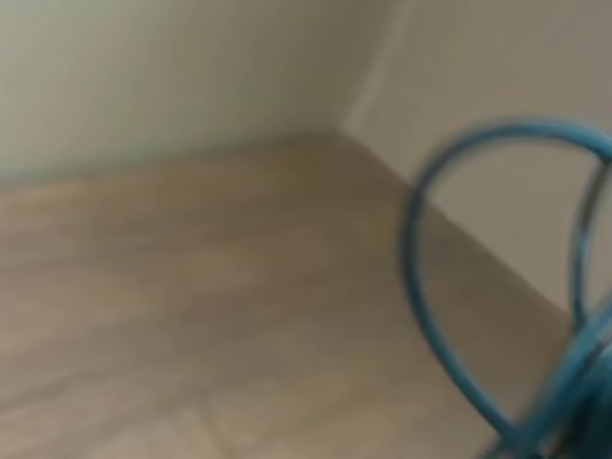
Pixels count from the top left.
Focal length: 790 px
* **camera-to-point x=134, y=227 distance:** 29.9 inches.
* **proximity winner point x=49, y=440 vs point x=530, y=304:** Point x=49, y=440.
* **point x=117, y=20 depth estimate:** 28.0 inches.
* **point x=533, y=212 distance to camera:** 36.4 inches.
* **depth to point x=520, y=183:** 36.5 inches.
